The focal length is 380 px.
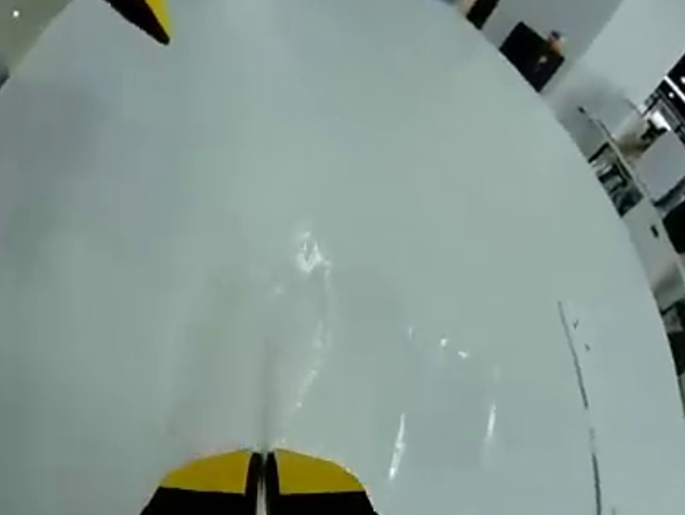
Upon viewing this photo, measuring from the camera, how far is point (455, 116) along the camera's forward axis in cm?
51.8

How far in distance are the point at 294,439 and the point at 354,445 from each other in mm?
37

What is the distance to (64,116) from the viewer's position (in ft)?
0.70

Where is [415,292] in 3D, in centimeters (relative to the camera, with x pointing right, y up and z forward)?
(5.6, -2.6, 28.4)

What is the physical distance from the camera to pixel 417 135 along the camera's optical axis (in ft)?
1.38

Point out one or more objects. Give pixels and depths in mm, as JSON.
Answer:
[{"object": "bag", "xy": [303, 300], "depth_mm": 232}]

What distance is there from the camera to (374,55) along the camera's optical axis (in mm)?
513

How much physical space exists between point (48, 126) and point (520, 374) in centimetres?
43.1

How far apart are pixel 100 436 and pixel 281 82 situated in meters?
0.34

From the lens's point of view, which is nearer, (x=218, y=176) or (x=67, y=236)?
(x=67, y=236)

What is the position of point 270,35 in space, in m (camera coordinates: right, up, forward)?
(-0.075, 0.276, 0.409)

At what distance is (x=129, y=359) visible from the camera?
163 mm

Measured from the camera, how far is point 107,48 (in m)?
0.27

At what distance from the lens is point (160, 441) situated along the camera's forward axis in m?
0.15

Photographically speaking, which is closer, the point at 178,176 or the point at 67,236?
the point at 67,236

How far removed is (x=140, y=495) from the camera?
0.434 feet

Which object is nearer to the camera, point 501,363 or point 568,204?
point 501,363

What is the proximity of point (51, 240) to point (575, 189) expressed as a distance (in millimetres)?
840
